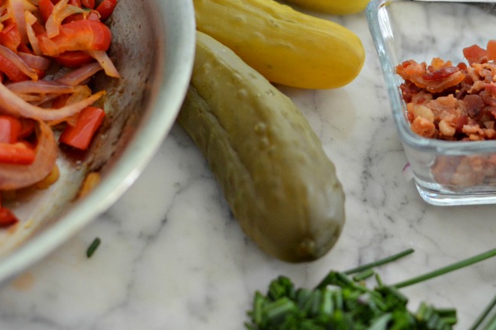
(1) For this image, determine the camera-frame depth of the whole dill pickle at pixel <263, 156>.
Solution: Roughly 15.1 inches
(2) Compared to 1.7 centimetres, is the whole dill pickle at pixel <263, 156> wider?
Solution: Yes
